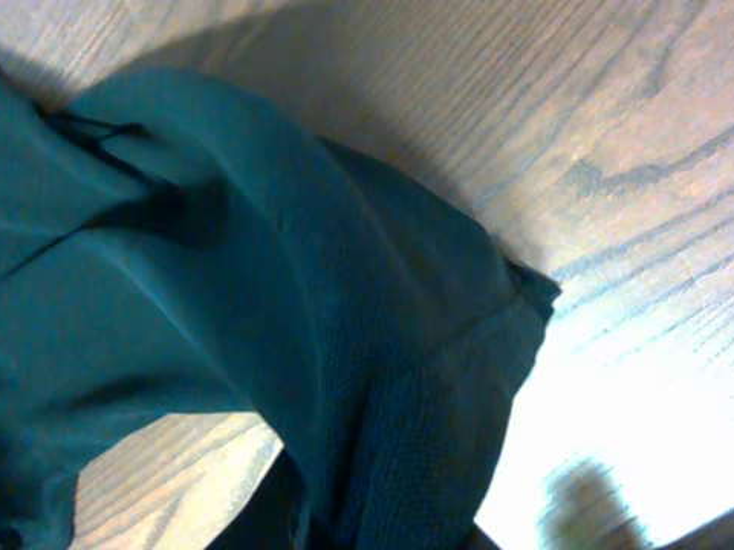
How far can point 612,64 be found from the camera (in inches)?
9.85

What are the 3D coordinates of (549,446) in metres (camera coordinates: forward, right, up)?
(0.276, 0.100, -0.094)

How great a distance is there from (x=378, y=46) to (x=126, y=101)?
0.152 meters

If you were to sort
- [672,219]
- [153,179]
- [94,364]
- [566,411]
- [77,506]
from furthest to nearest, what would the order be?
[77,506] > [94,364] > [153,179] > [566,411] > [672,219]

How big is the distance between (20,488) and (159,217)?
23.0cm

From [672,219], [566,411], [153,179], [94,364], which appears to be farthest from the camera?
[94,364]

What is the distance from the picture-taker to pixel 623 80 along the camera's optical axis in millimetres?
250

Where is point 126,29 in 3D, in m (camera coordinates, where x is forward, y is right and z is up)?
(0.308, -0.154, 0.157)

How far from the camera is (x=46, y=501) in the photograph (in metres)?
0.344

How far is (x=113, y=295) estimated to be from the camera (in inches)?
12.41

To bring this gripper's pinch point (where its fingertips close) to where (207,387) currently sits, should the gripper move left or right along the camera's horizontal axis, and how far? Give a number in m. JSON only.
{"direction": "left", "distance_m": 0.098}

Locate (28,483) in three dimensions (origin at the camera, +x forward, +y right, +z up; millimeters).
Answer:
(345, -244, -151)

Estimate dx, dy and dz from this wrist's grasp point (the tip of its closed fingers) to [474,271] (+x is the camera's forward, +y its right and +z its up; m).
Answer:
(0.149, 0.056, 0.036)

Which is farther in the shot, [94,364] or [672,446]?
[94,364]

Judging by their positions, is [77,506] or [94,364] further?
[77,506]

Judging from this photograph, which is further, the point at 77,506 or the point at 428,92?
the point at 77,506

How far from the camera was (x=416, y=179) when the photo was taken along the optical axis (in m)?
0.277

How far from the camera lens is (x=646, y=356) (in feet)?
0.855

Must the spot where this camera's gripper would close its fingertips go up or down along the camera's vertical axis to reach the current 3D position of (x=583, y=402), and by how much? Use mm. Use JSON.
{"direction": "down", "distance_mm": 34}

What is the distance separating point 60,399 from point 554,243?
1.104 ft

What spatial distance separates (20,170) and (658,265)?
1.272 ft

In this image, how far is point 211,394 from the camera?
31.3 centimetres

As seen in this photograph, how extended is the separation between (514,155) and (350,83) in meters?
0.099

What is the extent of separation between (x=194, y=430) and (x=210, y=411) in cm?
1.9

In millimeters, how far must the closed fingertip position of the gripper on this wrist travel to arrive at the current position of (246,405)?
232

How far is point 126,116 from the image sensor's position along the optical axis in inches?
11.62

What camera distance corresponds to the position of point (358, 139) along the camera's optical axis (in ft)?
0.925
